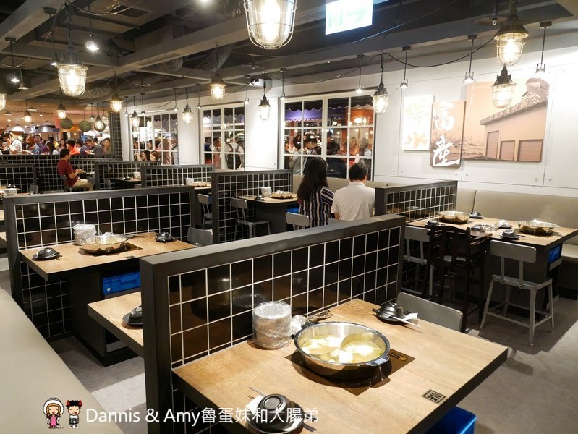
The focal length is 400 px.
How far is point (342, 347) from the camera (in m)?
1.41
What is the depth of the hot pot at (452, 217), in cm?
422.1
